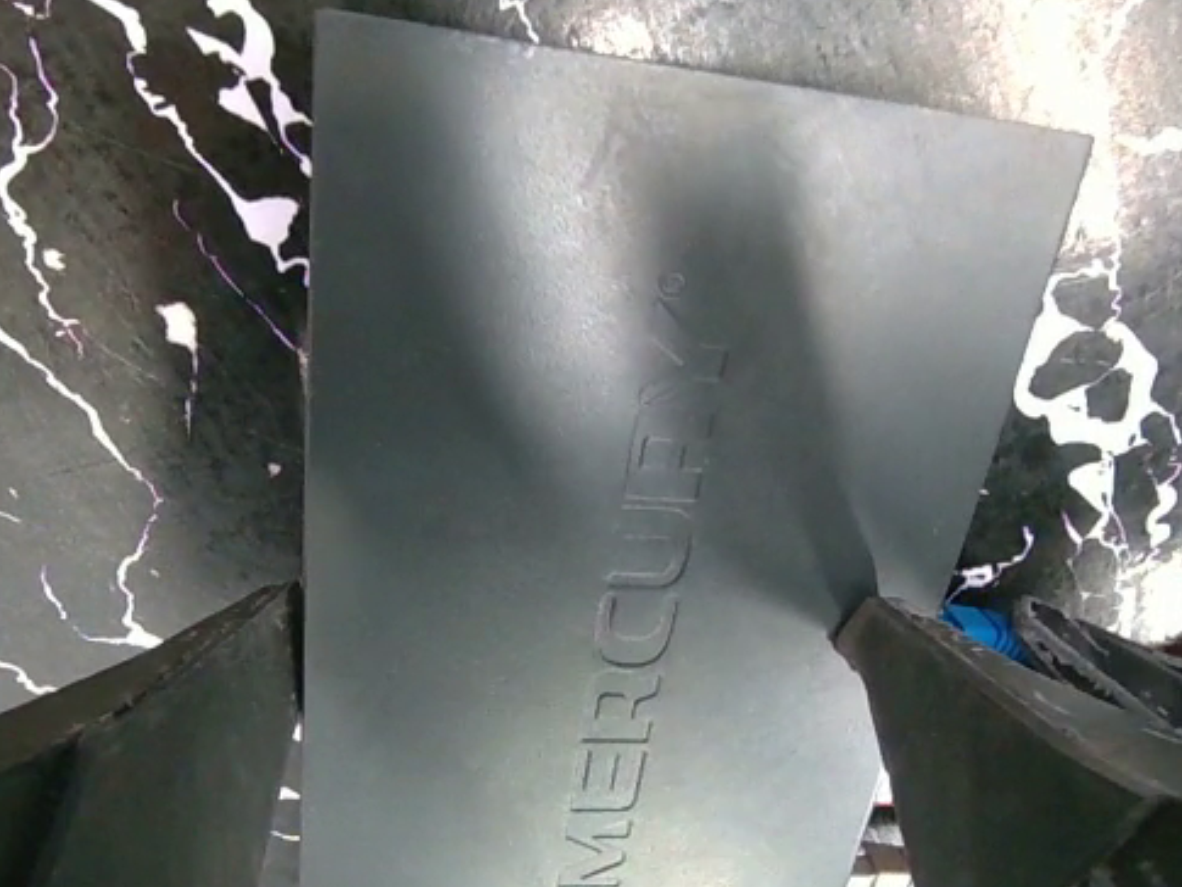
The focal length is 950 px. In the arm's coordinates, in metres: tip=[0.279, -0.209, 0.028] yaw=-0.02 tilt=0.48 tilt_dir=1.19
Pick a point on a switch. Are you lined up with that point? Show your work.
Switch: pixel (603, 512)
Spot straight below the gripper: (593, 617)
Offset right in the image: about 0.000 m
Offset up in the image: about 0.020 m
Image right, in the arm's axes = (cos(yaw), sin(yaw)) = (cos(-0.02), sin(-0.02)) = (1.000, -0.020)
Image up, in the arm's axes = (-sin(yaw), cos(yaw)) = (0.020, 1.000)
Move = offset right * image right + offset up * image up = 0.000 * (1.000, -0.020) + 0.020 * (0.020, 1.000) = (0.000, 0.020) m
New position = tip + move = (0.279, -0.209) + (0.000, 0.020) = (0.279, -0.189) m
Length of the move = sqrt(0.000^2 + 0.020^2) = 0.02000 m
Lined up (within 0.02 m)? 0.02000 >= 0.02, so no
